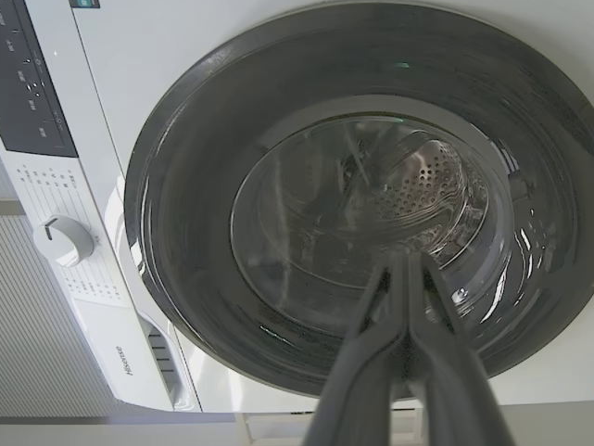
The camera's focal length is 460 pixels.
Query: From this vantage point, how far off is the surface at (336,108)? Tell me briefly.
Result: That's 38.3 cm.
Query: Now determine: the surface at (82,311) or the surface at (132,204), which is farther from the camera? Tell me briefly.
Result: The surface at (82,311) is the more distant one.
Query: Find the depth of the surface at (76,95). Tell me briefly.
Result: Maybe 42.7 cm.
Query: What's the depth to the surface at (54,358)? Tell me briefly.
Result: Maybe 220.2 cm.
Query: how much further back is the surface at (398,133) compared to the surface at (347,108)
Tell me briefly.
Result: I'd say 6.0 cm.
